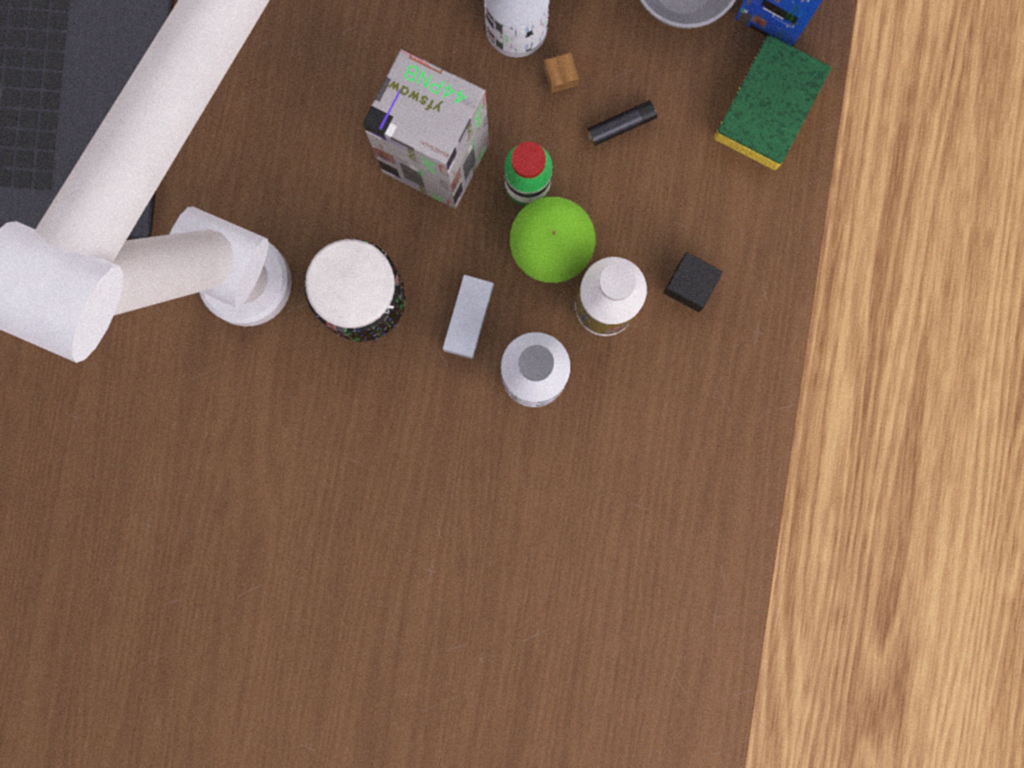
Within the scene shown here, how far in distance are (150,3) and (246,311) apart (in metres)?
0.310

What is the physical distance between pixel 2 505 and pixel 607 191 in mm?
635

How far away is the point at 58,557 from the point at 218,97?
1.493 feet

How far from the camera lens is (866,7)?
243.0cm

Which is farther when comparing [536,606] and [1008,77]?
[1008,77]

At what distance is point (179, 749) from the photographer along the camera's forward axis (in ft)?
4.665

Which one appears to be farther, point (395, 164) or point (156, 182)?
point (395, 164)

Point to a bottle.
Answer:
[610, 296]

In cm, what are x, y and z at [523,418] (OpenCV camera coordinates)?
(1.1, 3.2, 144.2)

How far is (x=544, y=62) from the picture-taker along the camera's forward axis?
1438 millimetres

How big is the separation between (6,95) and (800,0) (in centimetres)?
73.4

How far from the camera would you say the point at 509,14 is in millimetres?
1345

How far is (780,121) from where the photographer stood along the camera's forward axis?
142.6 cm

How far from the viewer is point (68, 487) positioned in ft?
4.717

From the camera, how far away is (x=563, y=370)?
1334 mm

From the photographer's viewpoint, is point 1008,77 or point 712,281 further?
point 1008,77

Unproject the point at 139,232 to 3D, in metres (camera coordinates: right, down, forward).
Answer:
(-0.347, -0.141, 1.441)

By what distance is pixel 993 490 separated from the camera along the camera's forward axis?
2.380 metres
